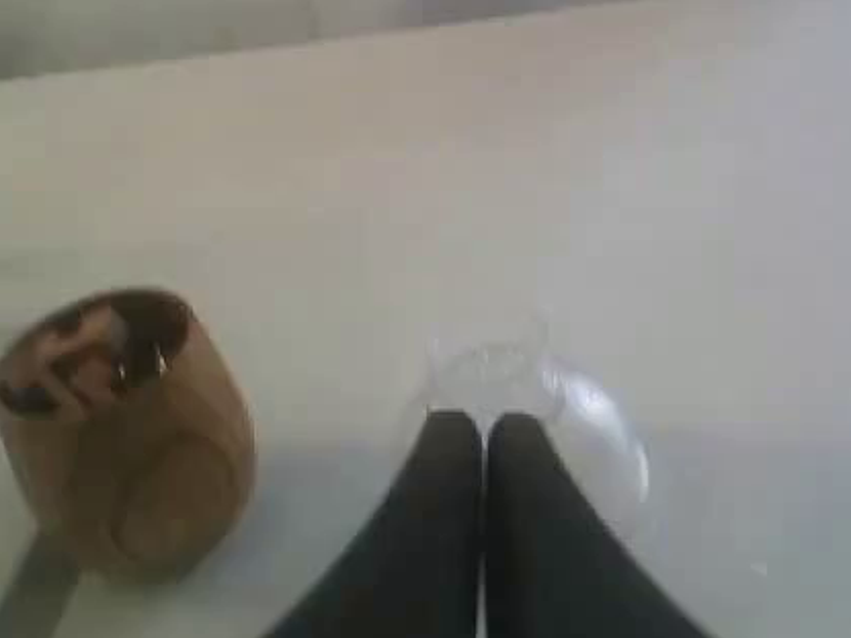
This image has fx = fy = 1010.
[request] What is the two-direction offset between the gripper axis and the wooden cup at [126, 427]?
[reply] Left by 0.100 m and down by 0.080 m.
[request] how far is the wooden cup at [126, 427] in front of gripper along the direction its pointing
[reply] Roughly 0.160 m.
